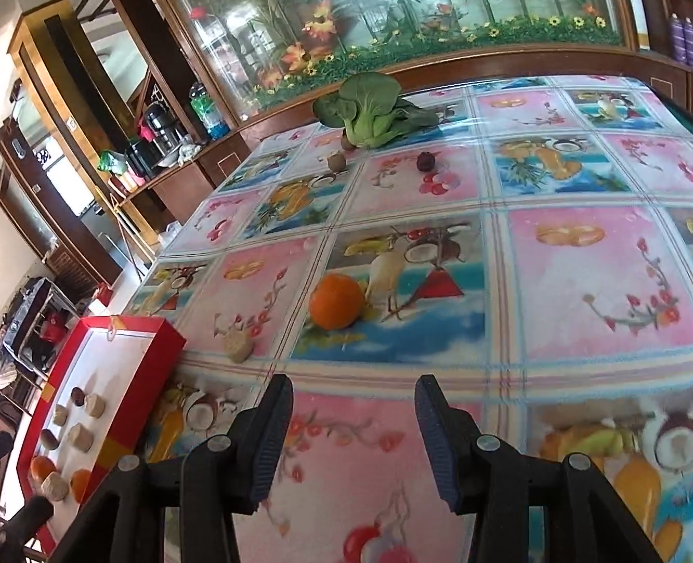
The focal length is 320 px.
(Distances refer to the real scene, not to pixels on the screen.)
### How far is pixel (x=261, y=524) from pixel (x=384, y=488)? Tell me briefly.
The distance from pixel (x=261, y=524) to pixel (x=384, y=488) is 68 mm.

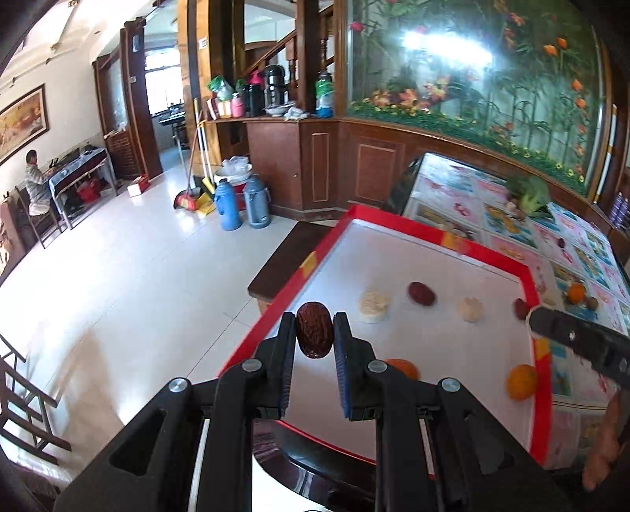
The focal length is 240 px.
### How far is pixel (x=362, y=455) from pixel (x=508, y=236)? Tell me briefly.
The distance from pixel (x=362, y=455) to pixel (x=508, y=236) is 411 mm.

